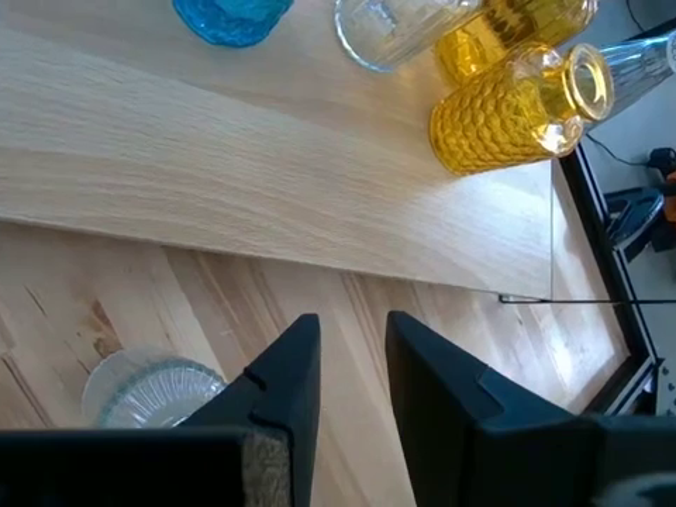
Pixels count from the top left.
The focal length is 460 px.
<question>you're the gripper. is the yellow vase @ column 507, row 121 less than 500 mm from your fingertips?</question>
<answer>Yes.</answer>
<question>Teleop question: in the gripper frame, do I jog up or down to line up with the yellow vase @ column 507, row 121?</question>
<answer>Up.</answer>
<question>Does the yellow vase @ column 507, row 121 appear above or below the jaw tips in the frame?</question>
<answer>Above.</answer>
